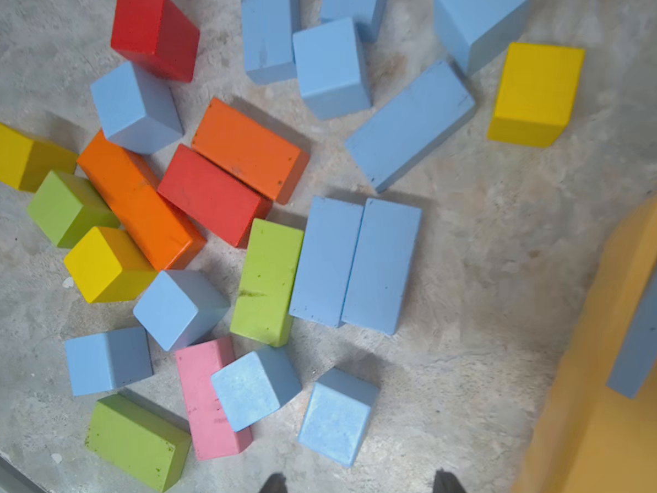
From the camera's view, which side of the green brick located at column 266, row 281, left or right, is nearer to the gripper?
Right.

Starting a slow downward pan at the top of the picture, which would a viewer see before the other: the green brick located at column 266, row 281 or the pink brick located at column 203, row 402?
The green brick.

